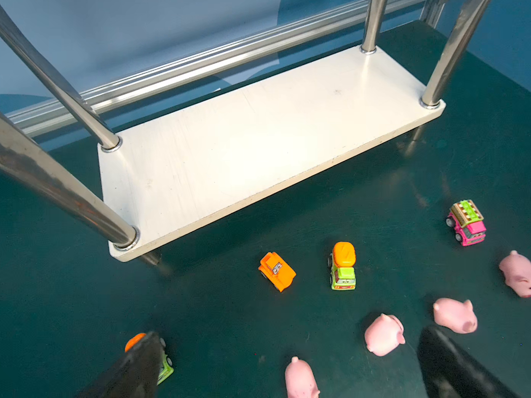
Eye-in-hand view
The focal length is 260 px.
If you stood beside the camera facing the same way as the lens, which side is the pink truck located at <467, 223> on, left or right?
(A) right
(B) left
=> A
If you edit the photo so the pink truck located at <467, 223> and the mixer located at <343, 268> trade places, would the pink truck located at <467, 223> then be on the left or right of the mixer located at <343, 268>?
(A) right
(B) left
=> B
Would shifting the gripper to the left, as the camera sees it, shrink its sideways misalignment with the mixer located at <343, 268>?
(A) yes
(B) no
=> B
